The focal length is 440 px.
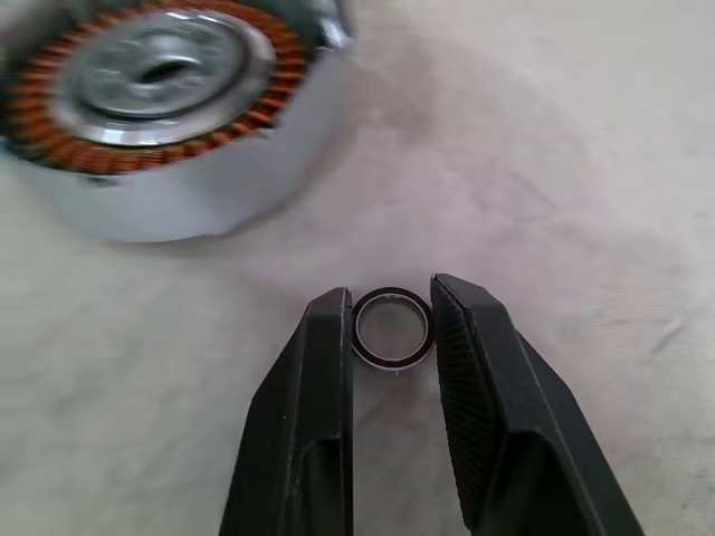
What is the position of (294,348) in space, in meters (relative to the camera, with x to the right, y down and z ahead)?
(-0.010, 0.014, 0.074)

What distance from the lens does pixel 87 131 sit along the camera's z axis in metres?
0.113

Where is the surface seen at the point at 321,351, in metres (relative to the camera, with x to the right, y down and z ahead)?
(-0.006, 0.014, 0.071)

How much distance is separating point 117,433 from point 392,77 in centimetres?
13.3

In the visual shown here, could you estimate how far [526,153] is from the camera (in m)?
0.133

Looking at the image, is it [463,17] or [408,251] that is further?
[463,17]

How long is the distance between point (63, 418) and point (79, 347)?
17 mm

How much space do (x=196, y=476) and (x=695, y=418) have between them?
0.346 ft

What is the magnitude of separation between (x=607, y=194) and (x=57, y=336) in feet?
0.495

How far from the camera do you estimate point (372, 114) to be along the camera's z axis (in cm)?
14.4

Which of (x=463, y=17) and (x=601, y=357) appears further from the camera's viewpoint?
(x=463, y=17)

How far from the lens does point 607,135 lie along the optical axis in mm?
135

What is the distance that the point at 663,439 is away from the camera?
0.091 meters

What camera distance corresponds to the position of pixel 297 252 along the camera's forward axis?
118 mm

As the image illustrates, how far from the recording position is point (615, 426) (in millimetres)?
92

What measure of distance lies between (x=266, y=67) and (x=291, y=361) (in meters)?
0.089

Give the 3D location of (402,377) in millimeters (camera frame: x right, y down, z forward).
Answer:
(10, 25, 97)

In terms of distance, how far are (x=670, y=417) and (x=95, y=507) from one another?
0.398 feet

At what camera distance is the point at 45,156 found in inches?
4.21

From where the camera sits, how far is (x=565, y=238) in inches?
4.62

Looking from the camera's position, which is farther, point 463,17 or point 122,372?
point 463,17
